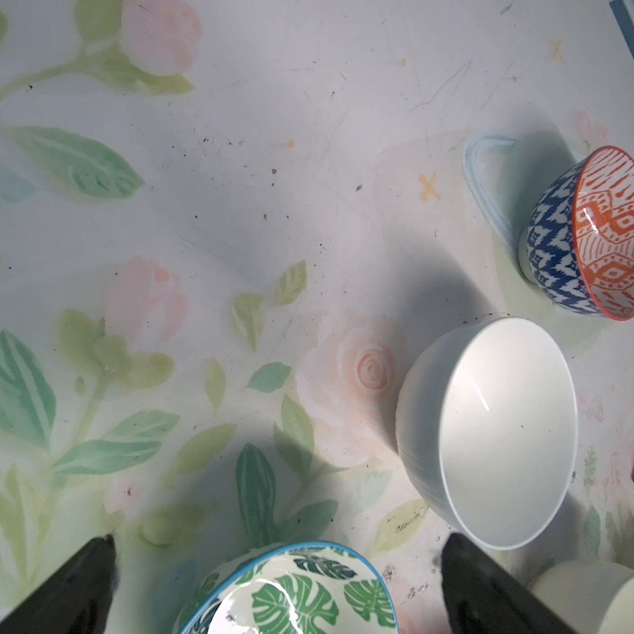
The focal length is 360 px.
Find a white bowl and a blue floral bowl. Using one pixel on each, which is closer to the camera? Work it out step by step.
White bowl: at (486, 401), depth ~ 25.1 cm
Blue floral bowl: at (310, 586), depth ~ 19.7 cm
Depths: 19.7 < 25.1
Closer to the camera: blue floral bowl
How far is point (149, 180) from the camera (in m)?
0.18
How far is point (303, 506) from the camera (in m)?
0.21
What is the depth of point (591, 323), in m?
0.35
